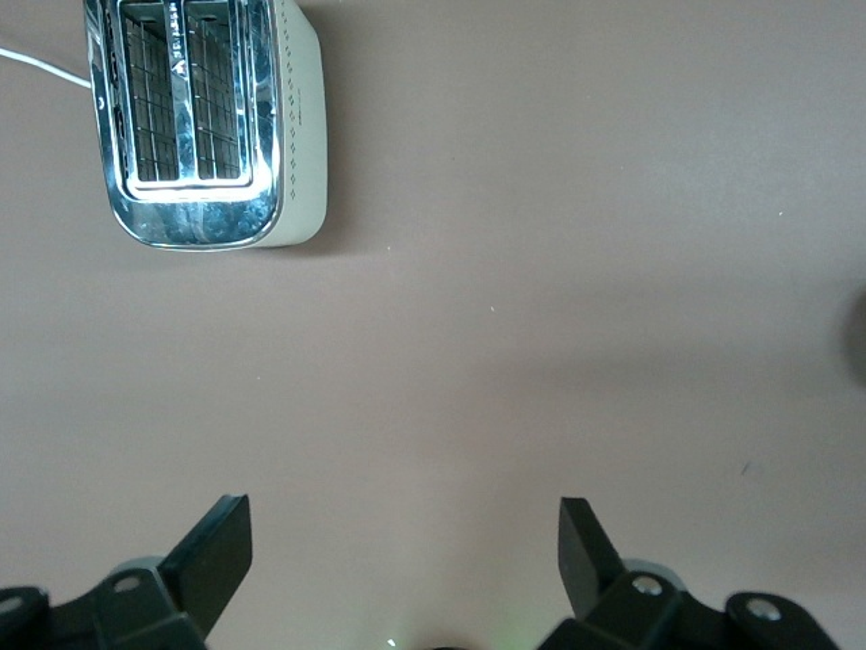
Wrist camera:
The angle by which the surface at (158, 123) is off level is 80°.
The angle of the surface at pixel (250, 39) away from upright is 87°.
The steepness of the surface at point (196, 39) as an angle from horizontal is 56°.
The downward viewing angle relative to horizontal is 81°.
